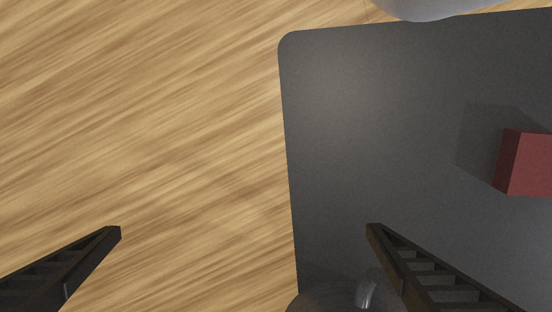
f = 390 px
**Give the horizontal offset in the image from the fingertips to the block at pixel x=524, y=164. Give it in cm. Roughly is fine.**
My estimate is 16 cm right.

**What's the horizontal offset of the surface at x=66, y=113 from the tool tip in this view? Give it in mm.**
I'd say 120 mm left.

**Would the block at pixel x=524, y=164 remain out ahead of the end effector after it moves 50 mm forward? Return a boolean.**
True

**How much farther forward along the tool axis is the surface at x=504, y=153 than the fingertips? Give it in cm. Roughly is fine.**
Around 12 cm forward.

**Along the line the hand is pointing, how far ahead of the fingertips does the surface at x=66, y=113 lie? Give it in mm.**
Roughly 127 mm ahead of the tips.

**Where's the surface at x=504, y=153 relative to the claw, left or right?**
Right, as far as I can tell.

